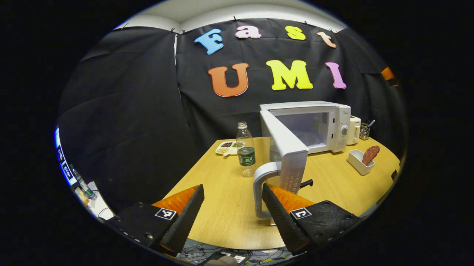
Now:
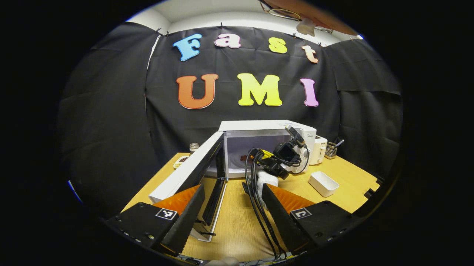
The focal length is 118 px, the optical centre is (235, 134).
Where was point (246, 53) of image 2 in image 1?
[269, 42]
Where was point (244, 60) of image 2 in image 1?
[268, 49]
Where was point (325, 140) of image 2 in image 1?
[359, 119]
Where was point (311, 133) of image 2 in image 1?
[347, 110]
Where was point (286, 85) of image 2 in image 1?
[313, 69]
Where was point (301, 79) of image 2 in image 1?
[326, 63]
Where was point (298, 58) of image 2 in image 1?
[318, 44]
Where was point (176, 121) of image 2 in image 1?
[214, 110]
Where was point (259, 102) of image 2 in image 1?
[291, 86]
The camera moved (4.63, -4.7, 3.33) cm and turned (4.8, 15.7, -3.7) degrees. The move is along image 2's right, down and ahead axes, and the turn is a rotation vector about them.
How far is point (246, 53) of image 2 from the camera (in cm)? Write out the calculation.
Same point in image 1: (269, 42)
Lens distortion: too large to triangulate
Depth by eye ≈ 75.6 cm
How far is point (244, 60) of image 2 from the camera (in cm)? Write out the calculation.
Same point in image 1: (268, 49)
Lens distortion: too large to triangulate
Depth by eye ≈ 77.2 cm
